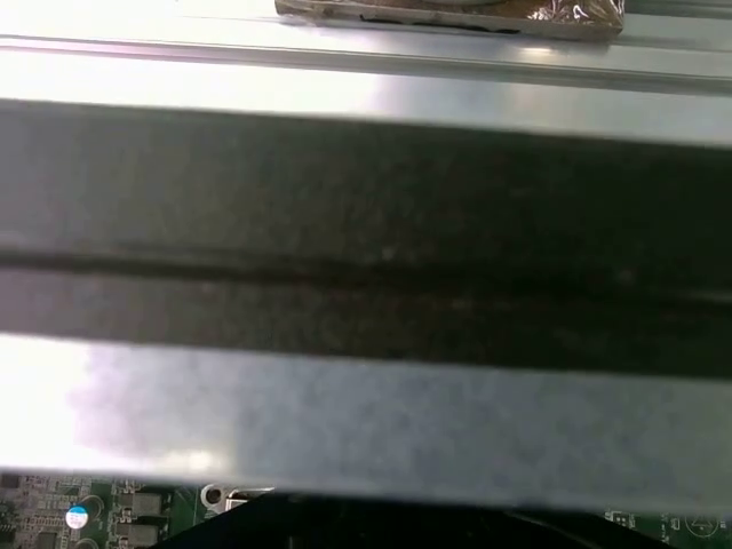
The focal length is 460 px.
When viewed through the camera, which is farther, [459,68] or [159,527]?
[459,68]

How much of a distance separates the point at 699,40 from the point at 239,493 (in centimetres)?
28.4

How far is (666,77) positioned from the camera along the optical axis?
21.1 centimetres

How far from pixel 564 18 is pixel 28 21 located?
0.247 m

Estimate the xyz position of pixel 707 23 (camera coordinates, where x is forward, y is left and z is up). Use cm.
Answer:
(21.4, -16.4, 12.2)

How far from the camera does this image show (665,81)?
0.692ft

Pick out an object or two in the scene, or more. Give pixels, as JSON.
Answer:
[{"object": "case wall", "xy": [367, 286]}]

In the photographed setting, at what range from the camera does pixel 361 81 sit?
21.1 centimetres

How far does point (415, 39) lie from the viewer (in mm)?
211

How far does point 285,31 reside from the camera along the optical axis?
0.210 m

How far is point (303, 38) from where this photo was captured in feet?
0.689

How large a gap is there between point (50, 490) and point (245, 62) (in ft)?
0.634

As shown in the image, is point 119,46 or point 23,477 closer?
point 23,477

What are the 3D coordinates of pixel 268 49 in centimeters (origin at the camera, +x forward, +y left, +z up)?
(21.0, 4.4, 10.7)

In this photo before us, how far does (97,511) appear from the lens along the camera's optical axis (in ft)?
0.529

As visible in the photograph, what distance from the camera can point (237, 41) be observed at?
21.0 cm

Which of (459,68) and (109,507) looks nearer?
(109,507)

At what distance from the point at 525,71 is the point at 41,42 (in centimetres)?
22.6
